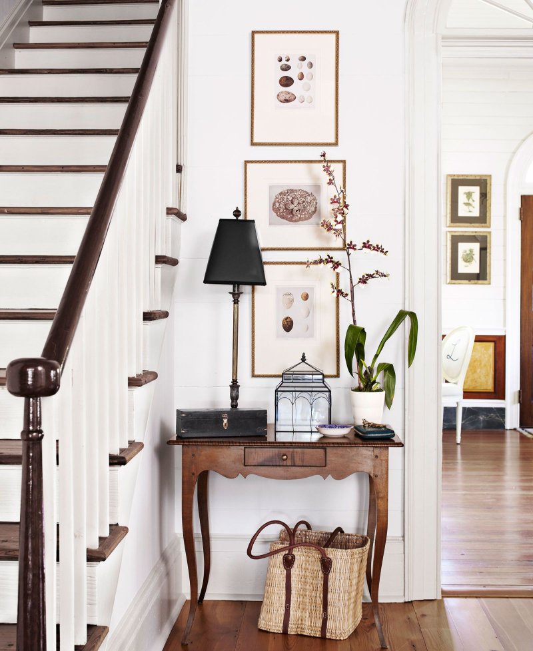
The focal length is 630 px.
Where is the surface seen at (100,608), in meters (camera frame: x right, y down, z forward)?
(-0.42, 0.72, 1.60)

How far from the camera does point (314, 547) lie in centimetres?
236

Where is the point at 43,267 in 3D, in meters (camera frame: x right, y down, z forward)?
(-0.83, -0.22, 2.32)

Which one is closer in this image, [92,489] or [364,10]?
[92,489]

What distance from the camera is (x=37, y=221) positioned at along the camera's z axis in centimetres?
247

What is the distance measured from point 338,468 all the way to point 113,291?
1.18 metres

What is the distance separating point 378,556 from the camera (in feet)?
7.99

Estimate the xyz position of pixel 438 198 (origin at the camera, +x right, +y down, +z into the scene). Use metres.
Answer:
(0.76, -0.56, 2.76)

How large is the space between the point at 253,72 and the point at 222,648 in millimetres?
2392

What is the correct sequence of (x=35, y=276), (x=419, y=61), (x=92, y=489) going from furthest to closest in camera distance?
(x=419, y=61) → (x=35, y=276) → (x=92, y=489)

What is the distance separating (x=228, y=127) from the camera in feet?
9.30

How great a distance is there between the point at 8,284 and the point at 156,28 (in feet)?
3.57

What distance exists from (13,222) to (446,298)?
468 centimetres

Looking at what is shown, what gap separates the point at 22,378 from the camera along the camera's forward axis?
1.09m

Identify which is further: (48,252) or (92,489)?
(48,252)

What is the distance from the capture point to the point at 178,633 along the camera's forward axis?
246cm

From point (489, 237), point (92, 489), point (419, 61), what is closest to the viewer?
point (92, 489)

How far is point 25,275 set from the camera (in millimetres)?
2326

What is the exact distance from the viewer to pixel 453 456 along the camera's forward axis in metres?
5.14

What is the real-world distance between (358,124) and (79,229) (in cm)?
131

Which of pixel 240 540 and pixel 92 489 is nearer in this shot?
pixel 92 489

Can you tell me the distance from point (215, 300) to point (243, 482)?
83cm

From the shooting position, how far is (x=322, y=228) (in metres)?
2.82
